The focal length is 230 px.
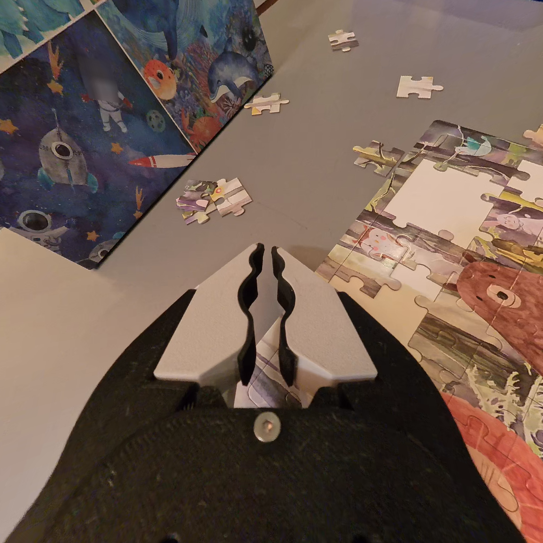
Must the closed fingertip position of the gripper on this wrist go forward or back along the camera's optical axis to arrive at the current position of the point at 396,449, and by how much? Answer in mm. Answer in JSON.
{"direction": "back", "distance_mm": 106}

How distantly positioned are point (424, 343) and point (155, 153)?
0.26 m

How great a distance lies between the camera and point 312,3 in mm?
332

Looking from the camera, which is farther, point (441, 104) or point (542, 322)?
point (441, 104)

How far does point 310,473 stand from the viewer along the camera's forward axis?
44 mm

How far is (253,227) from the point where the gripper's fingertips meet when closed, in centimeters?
5.3

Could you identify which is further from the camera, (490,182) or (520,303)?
(490,182)

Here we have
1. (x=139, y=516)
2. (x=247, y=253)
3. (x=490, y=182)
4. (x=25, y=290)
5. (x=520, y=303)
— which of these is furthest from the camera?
(x=25, y=290)

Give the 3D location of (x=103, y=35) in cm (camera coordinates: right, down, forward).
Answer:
(-11.8, -16.6, 16.1)

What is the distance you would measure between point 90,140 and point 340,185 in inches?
7.93

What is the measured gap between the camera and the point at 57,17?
14.3 cm

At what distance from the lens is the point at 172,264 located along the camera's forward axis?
0.19 metres

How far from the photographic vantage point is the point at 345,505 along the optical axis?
4.0cm

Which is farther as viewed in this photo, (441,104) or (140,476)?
(441,104)

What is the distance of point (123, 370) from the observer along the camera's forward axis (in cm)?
6.5

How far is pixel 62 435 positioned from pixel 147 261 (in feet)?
0.43

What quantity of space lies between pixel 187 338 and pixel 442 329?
0.507 ft

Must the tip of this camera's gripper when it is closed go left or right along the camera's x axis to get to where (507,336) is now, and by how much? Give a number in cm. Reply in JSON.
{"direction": "right", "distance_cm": 14.3}

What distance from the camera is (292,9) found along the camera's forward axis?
33.3cm

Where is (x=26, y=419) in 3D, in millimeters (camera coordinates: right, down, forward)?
(-173, 104, 160)

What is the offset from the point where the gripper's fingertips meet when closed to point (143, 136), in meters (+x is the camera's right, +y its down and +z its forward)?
(-0.111, -0.103, 0.045)

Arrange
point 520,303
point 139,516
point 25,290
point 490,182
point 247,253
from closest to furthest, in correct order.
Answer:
point 139,516, point 247,253, point 520,303, point 490,182, point 25,290

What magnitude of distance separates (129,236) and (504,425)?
11.69 inches

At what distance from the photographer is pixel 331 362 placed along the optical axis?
0.07 m

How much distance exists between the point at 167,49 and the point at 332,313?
253mm

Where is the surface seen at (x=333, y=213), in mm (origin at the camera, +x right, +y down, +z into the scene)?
(52, -49, 191)

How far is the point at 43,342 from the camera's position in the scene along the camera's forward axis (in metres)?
0.18
